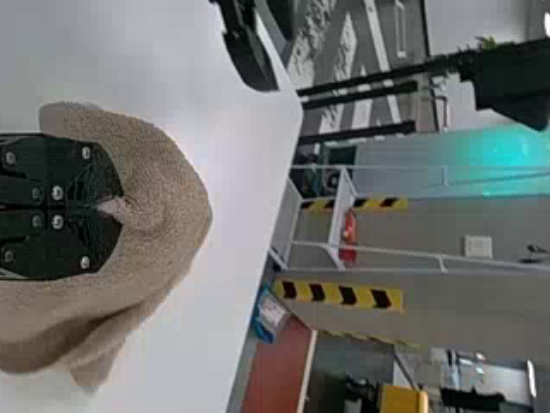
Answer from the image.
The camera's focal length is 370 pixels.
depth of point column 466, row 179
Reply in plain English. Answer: The distance from the camera to point column 466, row 179 is 227.9 cm.
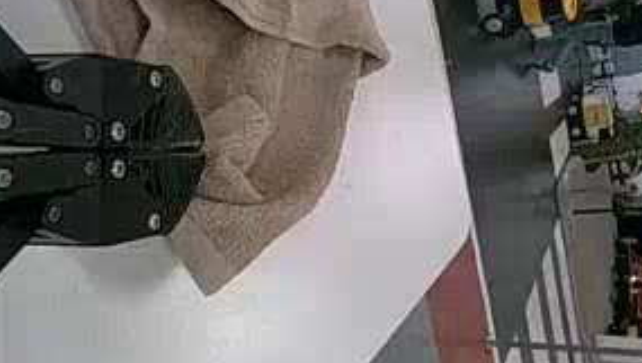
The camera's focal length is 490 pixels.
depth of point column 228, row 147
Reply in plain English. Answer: The distance from the camera to point column 228, row 147 is 26.9 cm.
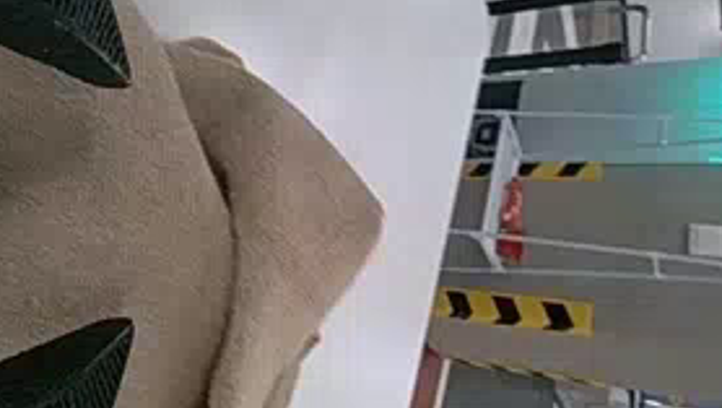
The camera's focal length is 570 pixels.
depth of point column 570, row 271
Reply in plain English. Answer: The distance from the camera to point column 570, row 271 is 203.7 cm.
